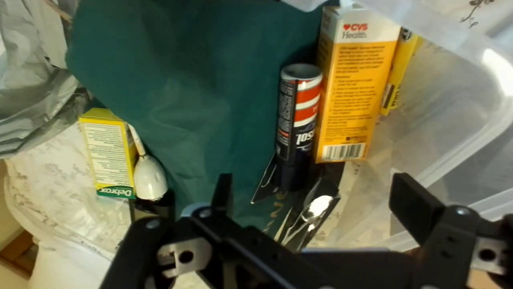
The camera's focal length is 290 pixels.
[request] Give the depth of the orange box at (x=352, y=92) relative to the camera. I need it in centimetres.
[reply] 24.7 cm
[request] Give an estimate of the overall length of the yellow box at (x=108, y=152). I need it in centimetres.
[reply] 10.6 cm
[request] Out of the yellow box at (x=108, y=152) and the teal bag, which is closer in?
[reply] the teal bag
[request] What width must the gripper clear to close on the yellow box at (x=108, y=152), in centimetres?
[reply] 5.2 cm
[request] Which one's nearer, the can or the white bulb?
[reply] the can
